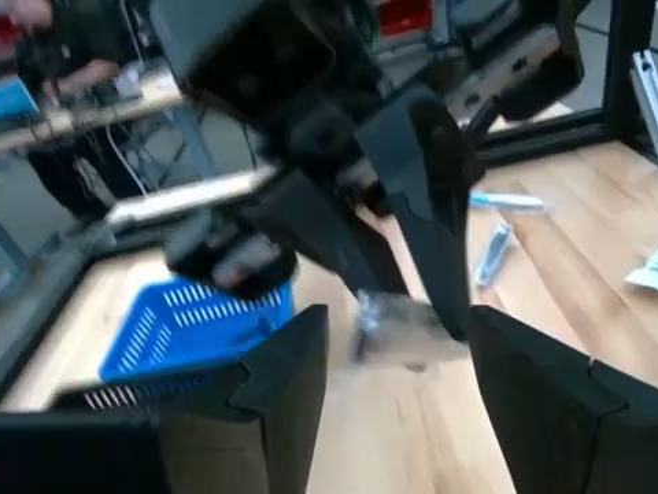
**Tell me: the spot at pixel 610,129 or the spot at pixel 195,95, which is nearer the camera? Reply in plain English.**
When the spot at pixel 610,129 and the spot at pixel 195,95 are compared by distance to the camera, the closer is the spot at pixel 195,95.

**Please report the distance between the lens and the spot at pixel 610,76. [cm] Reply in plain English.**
In camera coordinates, the spot at pixel 610,76 has a depth of 51.7 centimeters.

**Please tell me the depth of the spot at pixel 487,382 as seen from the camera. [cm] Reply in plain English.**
The camera's distance to the spot at pixel 487,382 comes out to 9.2 centimeters.

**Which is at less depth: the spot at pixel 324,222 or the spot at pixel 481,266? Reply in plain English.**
Of the spot at pixel 324,222 and the spot at pixel 481,266, the lower depth value goes to the spot at pixel 324,222.

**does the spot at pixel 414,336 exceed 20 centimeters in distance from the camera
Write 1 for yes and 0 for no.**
0

